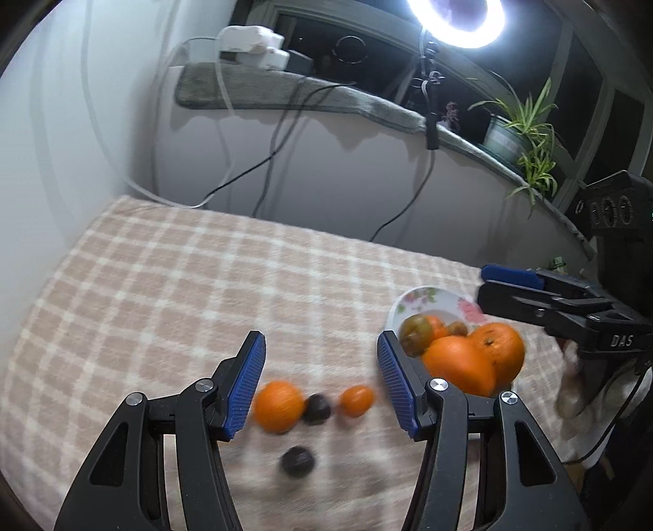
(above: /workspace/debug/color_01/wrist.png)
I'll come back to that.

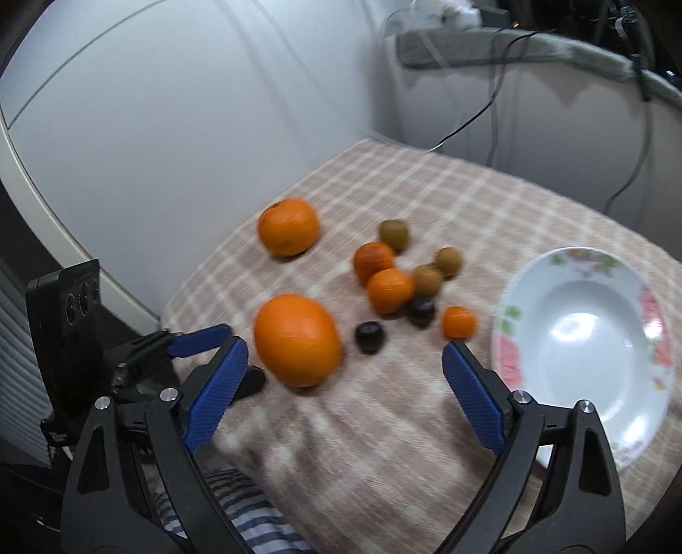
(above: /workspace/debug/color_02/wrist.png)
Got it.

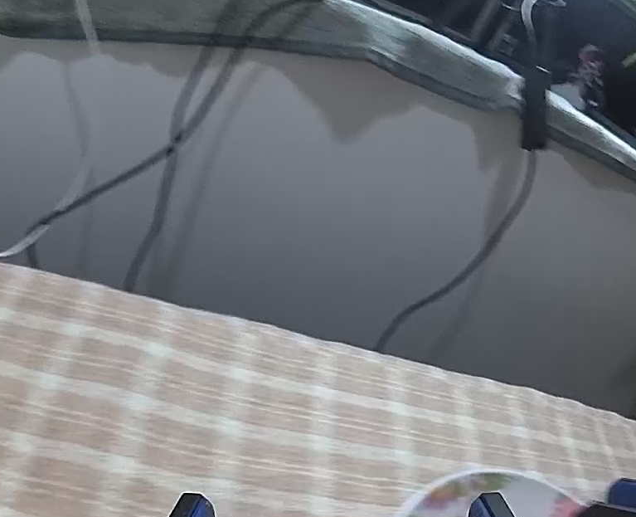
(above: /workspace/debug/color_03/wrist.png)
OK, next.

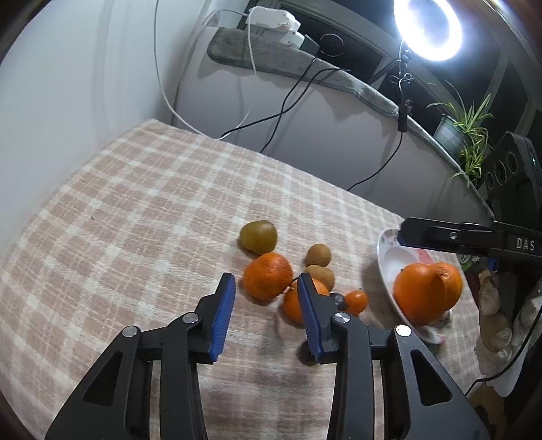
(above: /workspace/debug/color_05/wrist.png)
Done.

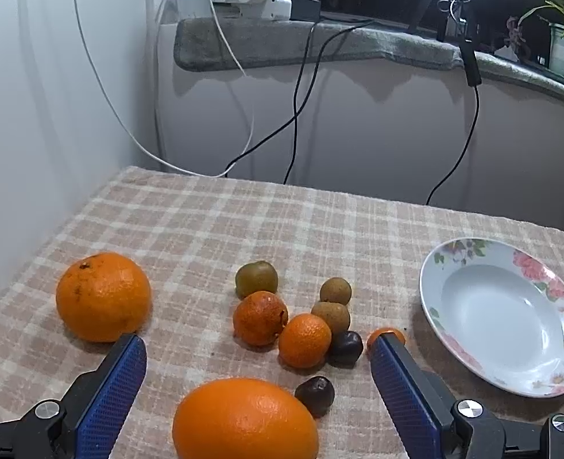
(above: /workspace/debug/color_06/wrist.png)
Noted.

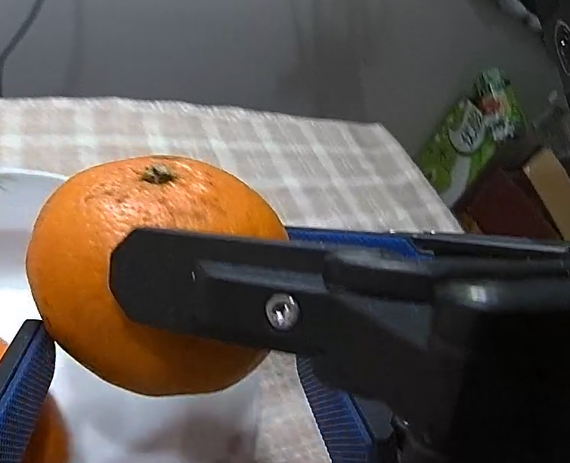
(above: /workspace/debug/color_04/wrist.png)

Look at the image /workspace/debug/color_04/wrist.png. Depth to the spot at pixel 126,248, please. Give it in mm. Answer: 86
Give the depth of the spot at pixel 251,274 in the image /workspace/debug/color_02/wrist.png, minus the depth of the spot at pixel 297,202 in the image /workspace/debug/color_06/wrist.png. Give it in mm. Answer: -99
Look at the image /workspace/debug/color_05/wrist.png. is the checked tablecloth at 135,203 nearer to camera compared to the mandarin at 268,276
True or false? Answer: False
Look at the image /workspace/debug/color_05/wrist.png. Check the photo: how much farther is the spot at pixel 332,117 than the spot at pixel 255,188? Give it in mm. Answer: 146
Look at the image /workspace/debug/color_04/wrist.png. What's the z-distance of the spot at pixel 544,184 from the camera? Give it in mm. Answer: 715
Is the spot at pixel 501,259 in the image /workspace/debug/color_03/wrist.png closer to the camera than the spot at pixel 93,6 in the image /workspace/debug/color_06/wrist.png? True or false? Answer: False
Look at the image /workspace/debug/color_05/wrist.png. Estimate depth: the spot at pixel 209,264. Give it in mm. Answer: 166
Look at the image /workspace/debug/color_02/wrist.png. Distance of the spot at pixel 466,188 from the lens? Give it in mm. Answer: 288
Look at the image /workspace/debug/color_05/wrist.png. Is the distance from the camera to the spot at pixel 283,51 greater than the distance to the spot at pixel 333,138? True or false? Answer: False
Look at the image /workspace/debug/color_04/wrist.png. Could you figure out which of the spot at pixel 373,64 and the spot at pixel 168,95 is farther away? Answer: spot at pixel 373,64
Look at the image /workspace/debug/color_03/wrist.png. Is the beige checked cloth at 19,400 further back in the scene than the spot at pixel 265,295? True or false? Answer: False
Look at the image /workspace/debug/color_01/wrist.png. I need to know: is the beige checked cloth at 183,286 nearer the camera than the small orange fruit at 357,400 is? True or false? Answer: False
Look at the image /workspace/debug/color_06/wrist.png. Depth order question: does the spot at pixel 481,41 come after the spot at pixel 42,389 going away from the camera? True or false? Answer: True
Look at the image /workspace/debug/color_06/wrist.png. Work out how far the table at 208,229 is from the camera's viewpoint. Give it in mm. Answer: 357
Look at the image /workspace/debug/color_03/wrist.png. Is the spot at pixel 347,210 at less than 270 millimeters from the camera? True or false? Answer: False
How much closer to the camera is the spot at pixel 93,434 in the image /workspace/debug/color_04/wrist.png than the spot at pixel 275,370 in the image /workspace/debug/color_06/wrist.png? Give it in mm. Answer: 72
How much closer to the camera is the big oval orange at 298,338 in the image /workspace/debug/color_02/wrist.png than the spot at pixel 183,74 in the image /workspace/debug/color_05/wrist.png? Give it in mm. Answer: 174
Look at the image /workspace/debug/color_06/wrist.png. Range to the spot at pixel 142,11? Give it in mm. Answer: 437
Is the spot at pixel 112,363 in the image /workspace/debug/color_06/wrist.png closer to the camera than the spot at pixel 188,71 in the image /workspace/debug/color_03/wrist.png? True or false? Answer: True
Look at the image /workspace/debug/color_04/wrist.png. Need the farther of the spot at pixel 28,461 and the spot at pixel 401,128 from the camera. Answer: spot at pixel 401,128
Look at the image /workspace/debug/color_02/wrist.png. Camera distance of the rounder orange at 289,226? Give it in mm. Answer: 272
